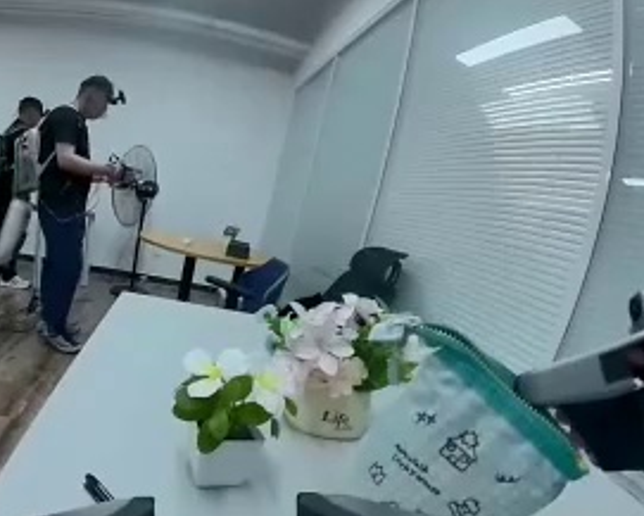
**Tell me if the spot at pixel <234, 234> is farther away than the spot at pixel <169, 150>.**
nope

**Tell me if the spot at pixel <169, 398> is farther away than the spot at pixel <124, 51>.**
nope

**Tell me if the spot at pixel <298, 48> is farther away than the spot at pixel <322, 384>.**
yep

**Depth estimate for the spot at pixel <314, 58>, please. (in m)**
Close to 3.39 m.

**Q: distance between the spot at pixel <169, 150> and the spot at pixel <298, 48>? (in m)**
Somewhere around 1.66 m.

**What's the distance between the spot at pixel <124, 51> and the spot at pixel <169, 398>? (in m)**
Roughly 4.09 m in a straight line.

